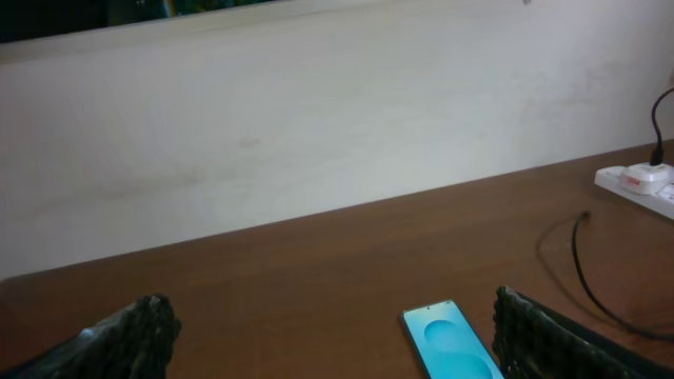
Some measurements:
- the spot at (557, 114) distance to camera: 692 millimeters.
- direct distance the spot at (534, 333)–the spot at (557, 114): 758 millimeters.
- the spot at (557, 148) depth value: 726 millimeters.
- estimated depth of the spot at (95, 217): 620 millimeters.
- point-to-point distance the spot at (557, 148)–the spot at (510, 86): 194 millimeters.
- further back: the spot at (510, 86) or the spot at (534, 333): The spot at (510, 86).
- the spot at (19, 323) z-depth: 513 millimeters.
